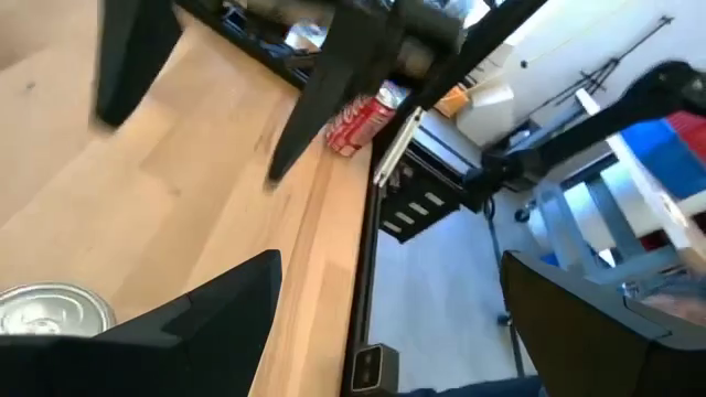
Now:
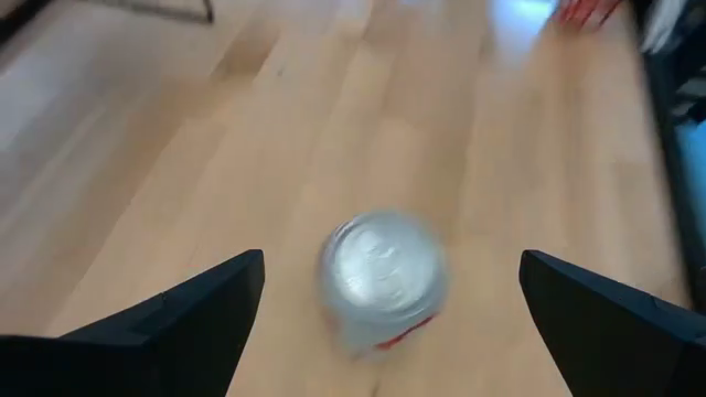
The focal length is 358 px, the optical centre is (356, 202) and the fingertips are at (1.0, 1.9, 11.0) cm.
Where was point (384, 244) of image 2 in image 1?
[52, 318]
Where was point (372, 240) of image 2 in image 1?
[38, 314]
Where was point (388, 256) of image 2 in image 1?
[51, 331]
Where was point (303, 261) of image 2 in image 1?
out of view
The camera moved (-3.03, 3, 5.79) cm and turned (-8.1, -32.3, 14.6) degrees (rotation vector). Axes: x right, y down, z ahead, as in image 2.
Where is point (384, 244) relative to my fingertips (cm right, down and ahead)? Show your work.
In image 1: (52, 318)
Lens distortion: small
Corrected for the turn = (52, 318) rotated by (8.1, 32.3, -14.6) degrees = (331, 278)
Parallax in x = 331 - 384 = -53 px
Pixels from centre = 331 - 356 = -25 px
Depth = (focal length * move right - pixels from centre * move ahead) / parallax = (358 * (-3.03) - (-25) * 5.79) / (-53) = (-1084.74 - (-144.75)) / (-53) = -939.99 / (-53) = 17.7 cm
Right of the camera = (x - centre x) * depth / focal length = (384 - 356) * 17.7 / 358 = 1.4 cm
Down from the camera = (y - centre y) * depth / focal length = (244 - 202) * 17.7 / 358 = 2.1 cm
Offset = (right, down, depth) - fingertips = (1.4, 2.1, 17.7) - (1.0, 1.9, 11.0) = (0.4, 0.2, 6.7) cm
Is that point where the fingertips would close? no
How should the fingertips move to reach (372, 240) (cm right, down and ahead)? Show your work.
In image 1: (38, 314)
Lens distortion: small
Corrected for the turn = (38, 314) rotated by (8.1, 32.3, -14.6) degrees = (322, 276)
Parallax in x = 322 - 372 = -50 px
Pixels from centre = 322 - 356 = -34 px
Depth = (focal length * move right - pixels from centre * move ahead) / parallax = (358 * (-3.03) - (-34) * 5.79) / (-50) = (-1084.74 - (-196.86)) / (-50) = -887.88 / (-50) = 17.8 cm
Right of the camera = (x - centre x) * depth / focal length = (372 - 356) * 17.8 / 358 = 0.8 cm
Down from the camera = (y - centre y) * depth / focal length = (240 - 202) * 17.8 / 358 = 1.9 cm
Offset = (right, down, depth) - fingertips = (0.8, 1.9, 17.8) - (1.0, 1.9, 11.0) = (-0.2, 0.0, 6.8) cm
Is that point where the fingertips would close? no
